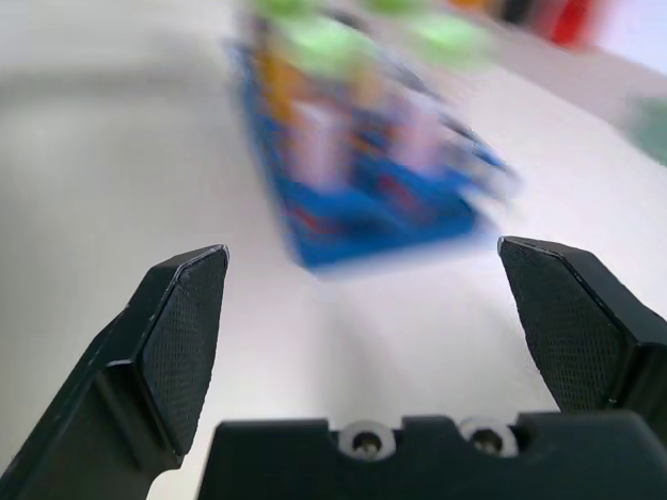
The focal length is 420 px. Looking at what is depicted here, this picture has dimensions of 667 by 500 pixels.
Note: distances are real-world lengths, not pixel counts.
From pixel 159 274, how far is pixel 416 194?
18.6 centimetres

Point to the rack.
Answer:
[367,207]

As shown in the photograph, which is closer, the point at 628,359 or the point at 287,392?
the point at 628,359

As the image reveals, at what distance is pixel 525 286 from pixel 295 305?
0.478 feet

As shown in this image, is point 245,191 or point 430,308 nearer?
point 430,308

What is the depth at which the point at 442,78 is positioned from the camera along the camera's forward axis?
0.20 meters

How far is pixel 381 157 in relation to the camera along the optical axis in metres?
0.22

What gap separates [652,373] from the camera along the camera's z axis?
6.1 centimetres

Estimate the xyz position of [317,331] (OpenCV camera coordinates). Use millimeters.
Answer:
(-8, 41, 212)

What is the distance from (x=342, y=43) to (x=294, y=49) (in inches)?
0.81

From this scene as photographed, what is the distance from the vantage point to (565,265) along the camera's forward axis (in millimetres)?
77

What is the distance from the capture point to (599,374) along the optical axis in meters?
0.07

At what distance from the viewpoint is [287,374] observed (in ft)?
0.63

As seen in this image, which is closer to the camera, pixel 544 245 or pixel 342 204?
pixel 544 245

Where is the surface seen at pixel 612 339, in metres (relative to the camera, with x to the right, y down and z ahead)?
(0.043, 0.014, 0.064)

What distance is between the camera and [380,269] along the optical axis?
24.5cm

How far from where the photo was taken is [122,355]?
6.0 centimetres

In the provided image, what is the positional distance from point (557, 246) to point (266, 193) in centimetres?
22.8
